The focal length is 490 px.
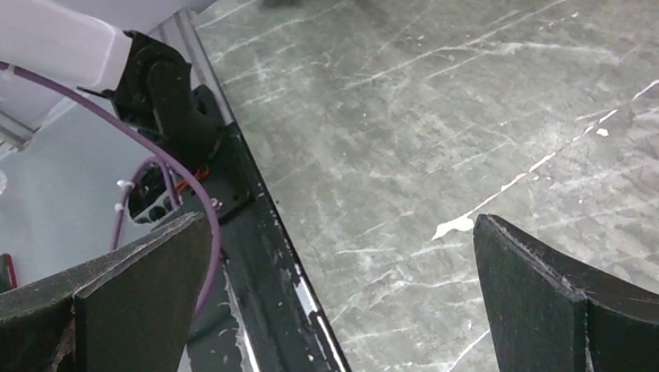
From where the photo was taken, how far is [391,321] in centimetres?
36.2

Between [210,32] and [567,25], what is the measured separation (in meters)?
0.455

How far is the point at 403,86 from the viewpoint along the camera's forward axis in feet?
1.531

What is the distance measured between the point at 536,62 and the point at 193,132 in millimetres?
326

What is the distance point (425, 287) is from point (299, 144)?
7.88 inches

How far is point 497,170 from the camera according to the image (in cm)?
38.1

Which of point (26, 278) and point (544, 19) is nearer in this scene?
point (544, 19)

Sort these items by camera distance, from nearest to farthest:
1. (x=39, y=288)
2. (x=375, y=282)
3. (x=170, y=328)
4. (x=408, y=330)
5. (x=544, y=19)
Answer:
(x=39, y=288), (x=170, y=328), (x=408, y=330), (x=375, y=282), (x=544, y=19)

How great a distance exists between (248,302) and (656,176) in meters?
0.327

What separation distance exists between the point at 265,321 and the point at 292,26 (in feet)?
1.163

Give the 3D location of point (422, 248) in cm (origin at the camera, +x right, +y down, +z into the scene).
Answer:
(7.3, 4.8, 37.8)

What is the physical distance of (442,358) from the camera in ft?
1.096

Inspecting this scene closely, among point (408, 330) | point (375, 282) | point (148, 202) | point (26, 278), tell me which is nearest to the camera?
point (408, 330)

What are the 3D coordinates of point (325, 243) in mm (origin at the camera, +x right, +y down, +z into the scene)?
(-3, 49, 422)

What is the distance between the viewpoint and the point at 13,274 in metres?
0.582

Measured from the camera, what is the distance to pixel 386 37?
50.9 centimetres

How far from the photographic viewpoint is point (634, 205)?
32.2cm

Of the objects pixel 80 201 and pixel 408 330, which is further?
pixel 80 201

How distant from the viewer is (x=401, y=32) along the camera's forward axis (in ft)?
1.657

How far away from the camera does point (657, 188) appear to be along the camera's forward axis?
0.321 meters

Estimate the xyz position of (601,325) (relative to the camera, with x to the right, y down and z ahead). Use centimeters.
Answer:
(4.0, 2.1, 7.1)

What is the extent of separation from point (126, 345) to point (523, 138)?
1.151 feet

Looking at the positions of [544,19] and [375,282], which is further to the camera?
[544,19]
